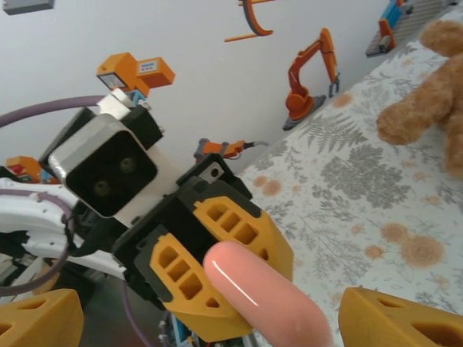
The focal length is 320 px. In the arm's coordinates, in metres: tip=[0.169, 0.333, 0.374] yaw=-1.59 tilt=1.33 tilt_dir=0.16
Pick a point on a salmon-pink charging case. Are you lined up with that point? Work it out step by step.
Salmon-pink charging case: pixel (277, 309)
Where the gripper would land if lowered vertically: (265, 340)
Gap right in the picture: about 0.009 m
Gap up in the picture: about 0.006 m
Picture right, in the arm's axes = (cos(yaw), sin(yaw)) = (cos(-1.59), sin(-1.59)) = (-0.019, -1.000)
Picture up, in the arm's axes = (-sin(yaw), cos(yaw)) = (1.000, -0.019)
Move = gap right * picture right + gap up * picture up = 0.009 * (-0.019, -1.000) + 0.006 * (1.000, -0.019) = (0.006, -0.009) m
New position = tip + move = (0.169, 0.333) + (0.006, -0.009) = (0.175, 0.324) m
Length of the move = sqrt(0.006^2 + (-0.009)^2) = 0.011 m
Lined up (within 0.02 m)? 0.011 < 0.02, so yes
